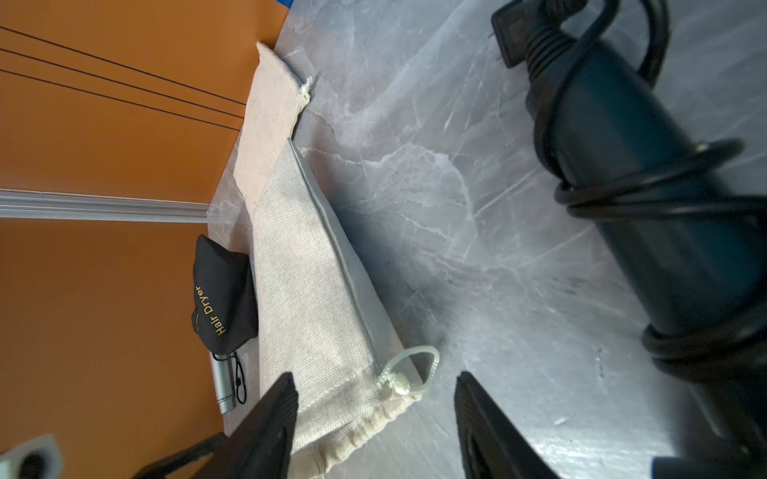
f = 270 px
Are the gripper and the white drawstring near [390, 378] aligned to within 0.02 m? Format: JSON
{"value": false}
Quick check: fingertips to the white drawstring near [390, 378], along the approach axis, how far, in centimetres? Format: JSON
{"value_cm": 3.8}
